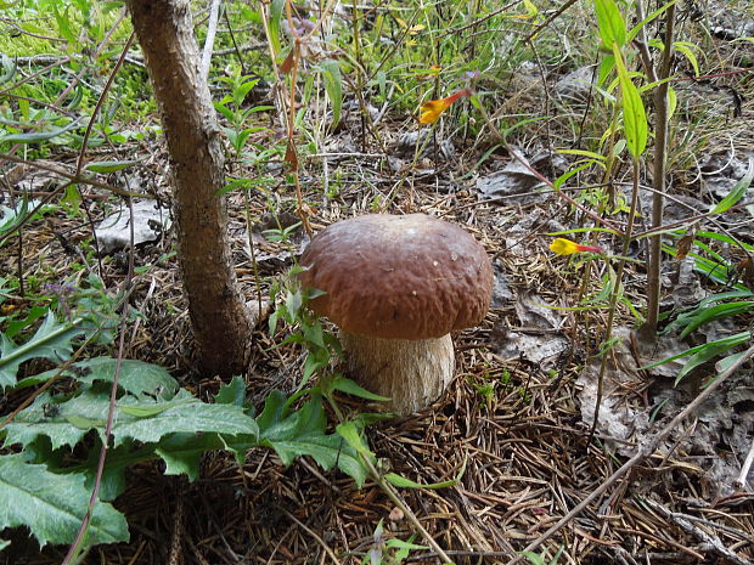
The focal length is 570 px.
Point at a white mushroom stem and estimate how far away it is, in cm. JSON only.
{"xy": [400, 368], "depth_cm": 30.2}
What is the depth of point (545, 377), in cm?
32.2
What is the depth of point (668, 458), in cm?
26.9
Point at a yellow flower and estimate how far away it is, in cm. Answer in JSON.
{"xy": [570, 247], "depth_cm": 23.9}
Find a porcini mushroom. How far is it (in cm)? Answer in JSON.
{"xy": [399, 299], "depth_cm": 25.7}
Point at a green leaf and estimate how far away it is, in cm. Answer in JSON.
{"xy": [127, 379], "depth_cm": 27.1}
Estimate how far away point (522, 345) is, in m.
0.341
